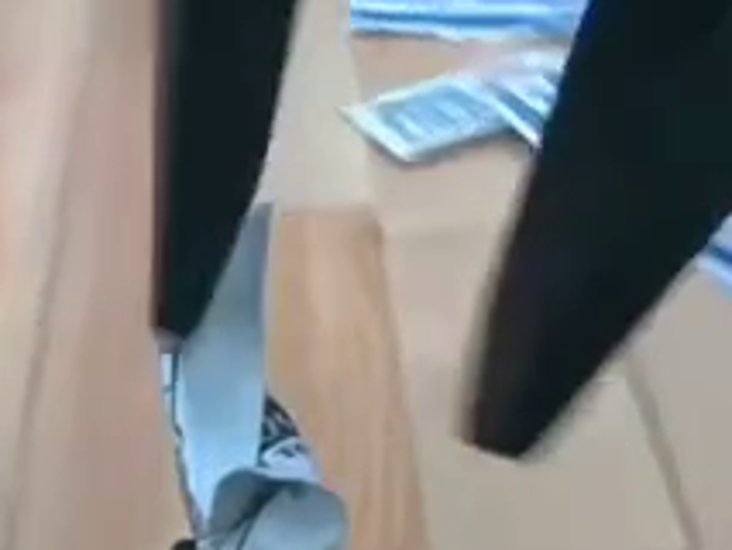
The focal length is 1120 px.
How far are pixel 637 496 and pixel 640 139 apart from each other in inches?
5.15

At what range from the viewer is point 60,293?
0.833 ft

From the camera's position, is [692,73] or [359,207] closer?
[692,73]

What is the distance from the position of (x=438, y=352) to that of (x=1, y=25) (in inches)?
8.02

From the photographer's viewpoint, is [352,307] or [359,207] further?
[359,207]

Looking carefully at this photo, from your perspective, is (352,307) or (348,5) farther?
(348,5)

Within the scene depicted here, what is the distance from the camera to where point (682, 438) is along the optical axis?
0.737ft

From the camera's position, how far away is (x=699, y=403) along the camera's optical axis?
23.2cm

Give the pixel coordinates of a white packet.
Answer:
(242, 479)

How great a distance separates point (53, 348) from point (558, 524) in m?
0.11

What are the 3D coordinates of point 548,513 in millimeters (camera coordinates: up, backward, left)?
(-44, -209, -32)

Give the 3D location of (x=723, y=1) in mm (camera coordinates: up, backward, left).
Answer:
(21, -95, -27)

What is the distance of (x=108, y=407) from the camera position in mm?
226

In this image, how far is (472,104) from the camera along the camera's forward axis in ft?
1.03

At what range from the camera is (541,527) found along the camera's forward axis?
8.12 inches

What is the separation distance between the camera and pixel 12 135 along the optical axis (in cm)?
30.8

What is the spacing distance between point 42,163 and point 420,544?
0.515 ft

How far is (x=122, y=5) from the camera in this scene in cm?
37.0
